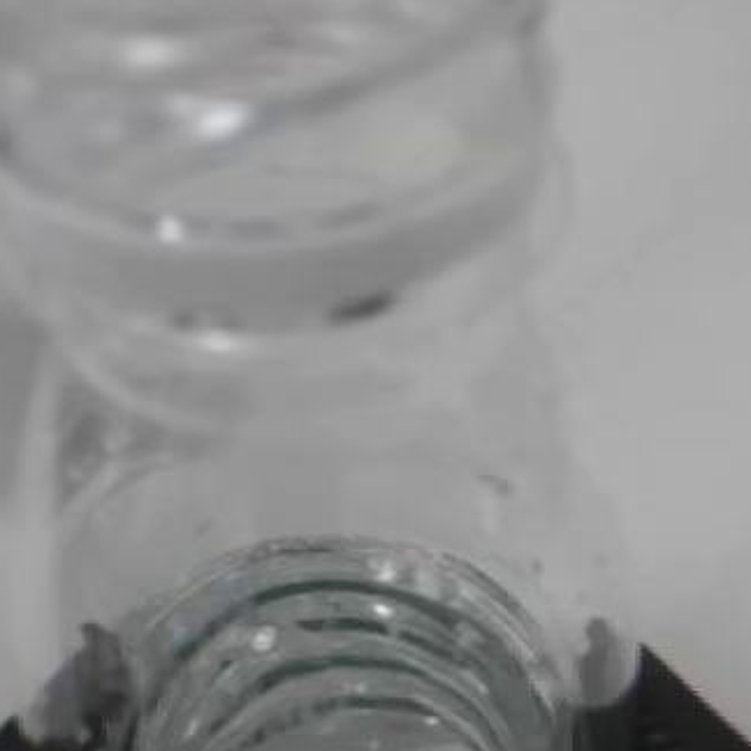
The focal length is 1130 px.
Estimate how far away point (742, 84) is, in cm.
37.6
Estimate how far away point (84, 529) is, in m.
0.258
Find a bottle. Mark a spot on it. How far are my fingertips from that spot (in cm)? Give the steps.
Where the fingertips would meet: pixel (353, 708), depth: about 12.1 cm
Bottle: pixel (316, 355), depth: about 29.8 cm
Forward = object depth - fingertip depth = 29.8 - 12.1 = 17.7 cm
Right of the fingertips: about -1.2 cm
Down from the fingertips: about -5.6 cm
Total distance = sqrt(forward^2 + right^2 + down^2) = sqrt(17.7^2 + (-1.2)^2 + (-5.6)^2) = 18.6 cm
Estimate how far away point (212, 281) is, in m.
0.319
